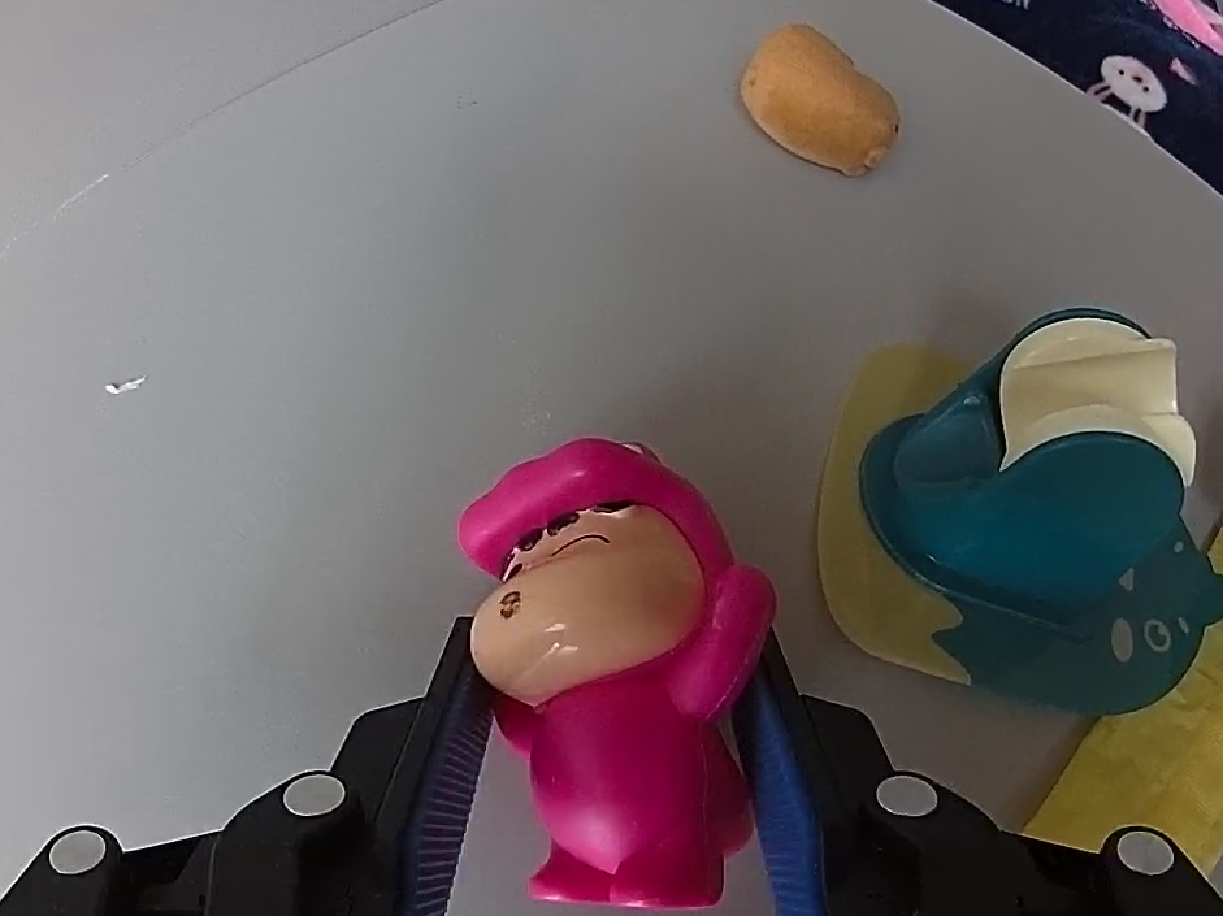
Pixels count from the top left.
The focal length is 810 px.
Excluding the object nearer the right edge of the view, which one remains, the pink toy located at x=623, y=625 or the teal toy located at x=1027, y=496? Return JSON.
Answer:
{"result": "the pink toy"}
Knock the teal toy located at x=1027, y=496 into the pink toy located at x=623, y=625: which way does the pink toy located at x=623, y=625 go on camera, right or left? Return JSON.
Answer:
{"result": "left"}
